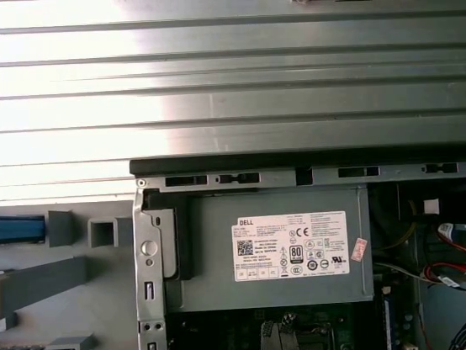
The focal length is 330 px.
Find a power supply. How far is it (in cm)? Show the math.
Location: (275, 252)
Edge pixels: (263, 191), (270, 307)
Apparent size = √((270 − 263)² + (307 − 191)²) = 116 px
Real size ≈ 7.7 cm
Distance from the camera = focal length × real size / apparent size = 330 × 7.7 / 116 = 21.9 cm
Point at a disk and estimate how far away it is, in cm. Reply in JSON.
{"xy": [15, 229], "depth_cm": 29.3}
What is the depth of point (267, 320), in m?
0.353
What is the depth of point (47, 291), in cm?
29.8
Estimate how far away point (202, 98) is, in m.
0.383
